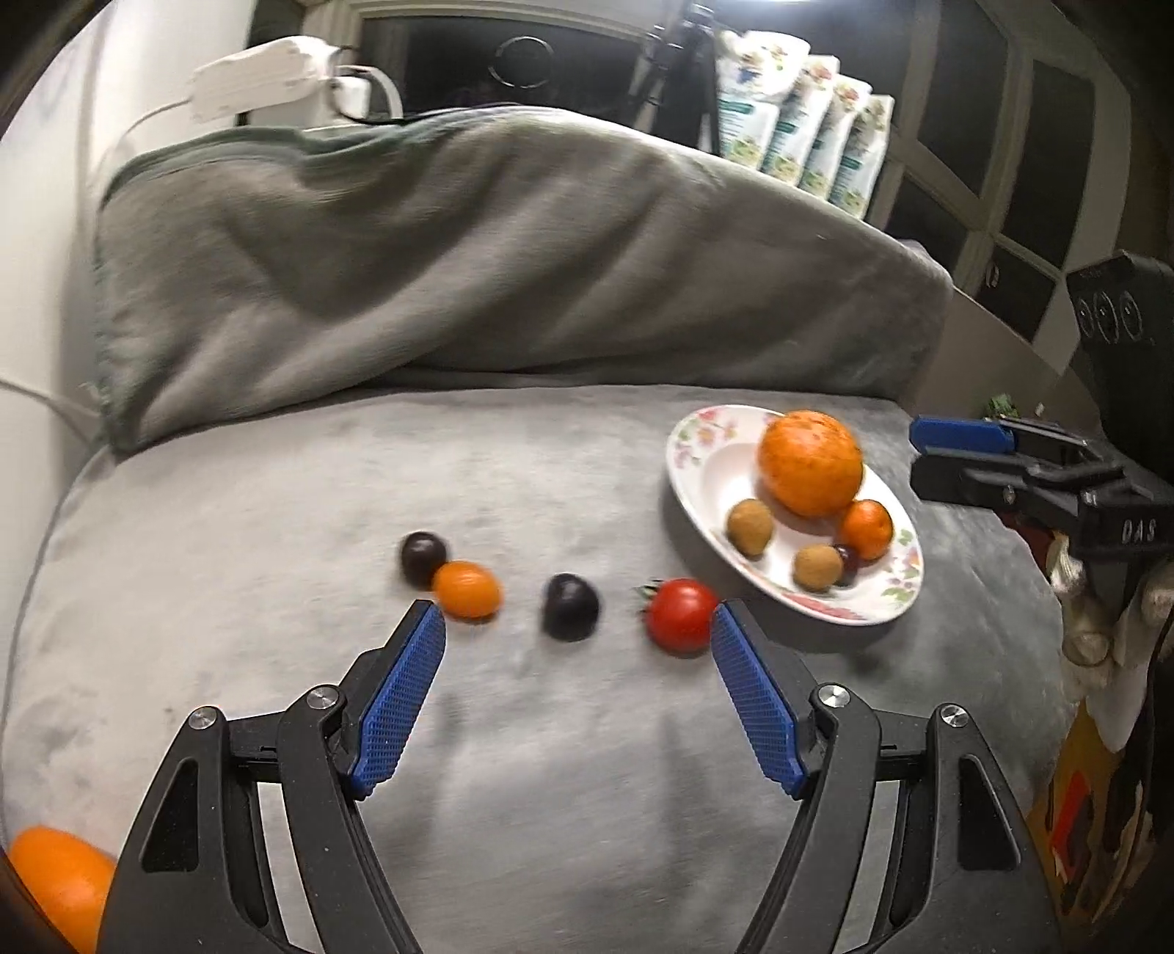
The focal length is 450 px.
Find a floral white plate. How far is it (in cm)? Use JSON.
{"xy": [711, 452], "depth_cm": 27.5}
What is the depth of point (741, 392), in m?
0.385
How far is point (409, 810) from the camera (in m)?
0.119
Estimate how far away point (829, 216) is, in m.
0.290
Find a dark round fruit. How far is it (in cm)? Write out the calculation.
Position in the image: (572, 601)
Endpoints: (567, 640), (576, 576)
Apparent size = √((576 - 567)² + (640 - 576)²) = 65 px
Actual size ≈ 2.8 cm
Distance from the camera = focal length · actual size / apparent size = 450 · 2.8 / 65 = 19.4 cm
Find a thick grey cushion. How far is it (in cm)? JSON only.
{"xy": [585, 796], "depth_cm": 13.5}
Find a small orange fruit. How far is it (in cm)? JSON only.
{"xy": [866, 528], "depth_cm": 22.5}
